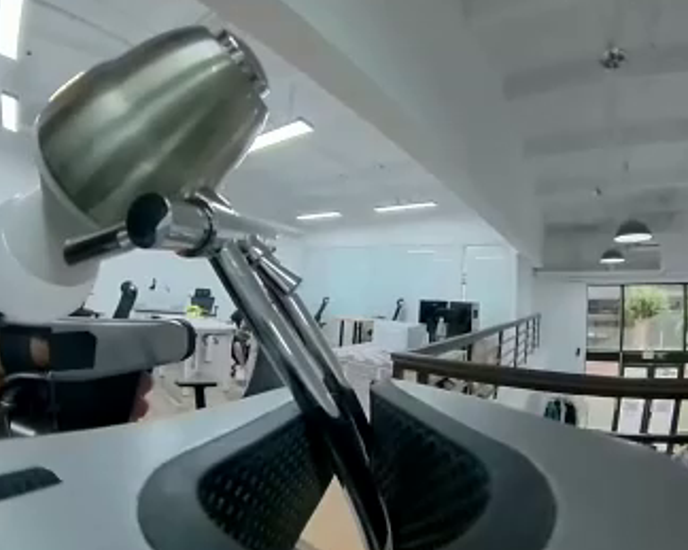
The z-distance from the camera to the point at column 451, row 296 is 229.7 in.
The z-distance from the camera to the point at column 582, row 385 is 42.1 in.
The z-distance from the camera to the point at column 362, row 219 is 270.8 in.
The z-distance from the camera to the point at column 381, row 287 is 256.4 in.
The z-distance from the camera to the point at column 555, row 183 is 198.7 in.
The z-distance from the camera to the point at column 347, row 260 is 273.1 in.
